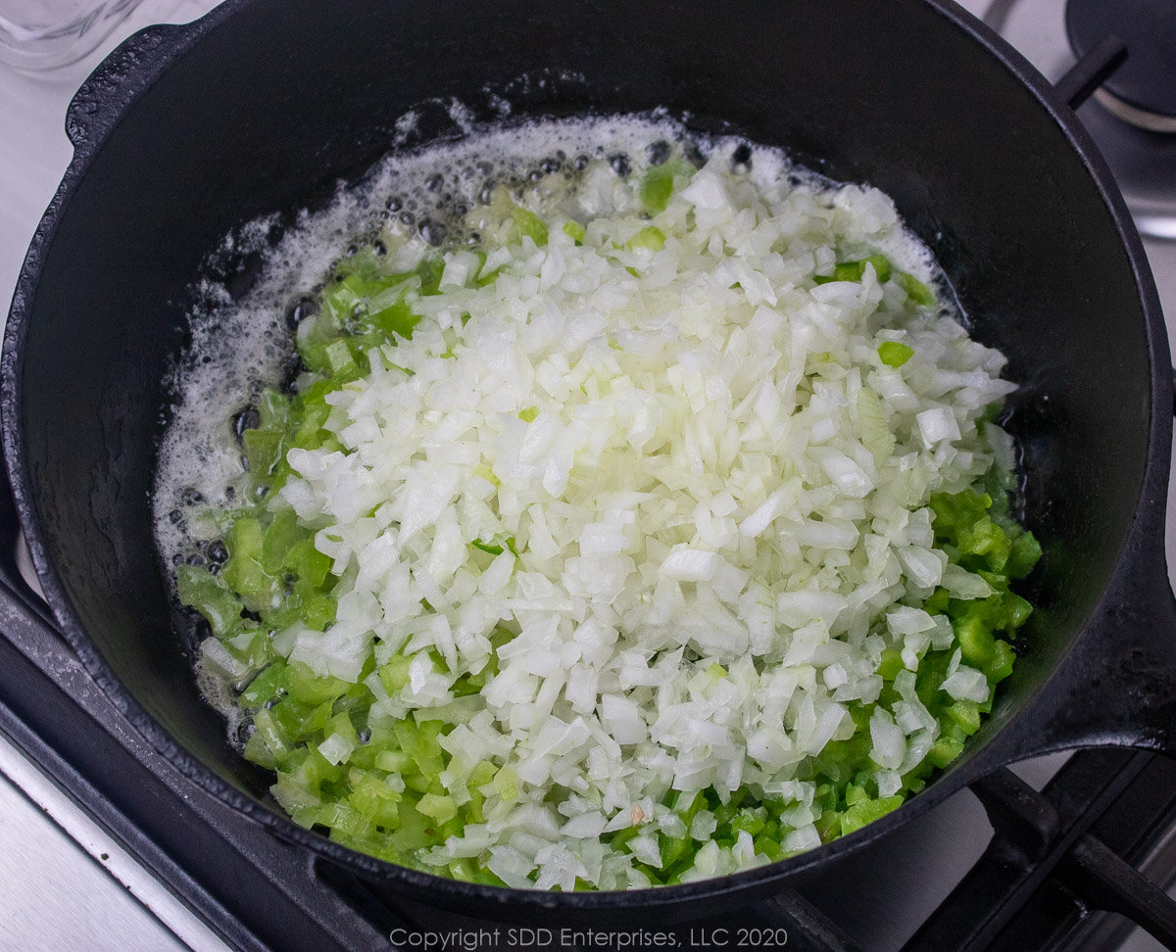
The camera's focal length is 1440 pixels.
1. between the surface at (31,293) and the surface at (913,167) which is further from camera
the surface at (913,167)
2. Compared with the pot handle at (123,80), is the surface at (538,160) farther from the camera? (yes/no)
yes
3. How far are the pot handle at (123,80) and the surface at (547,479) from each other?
approximately 5.4 inches
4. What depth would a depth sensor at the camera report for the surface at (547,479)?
approximately 13.5 inches
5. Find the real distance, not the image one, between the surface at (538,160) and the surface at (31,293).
approximately 6.1 inches
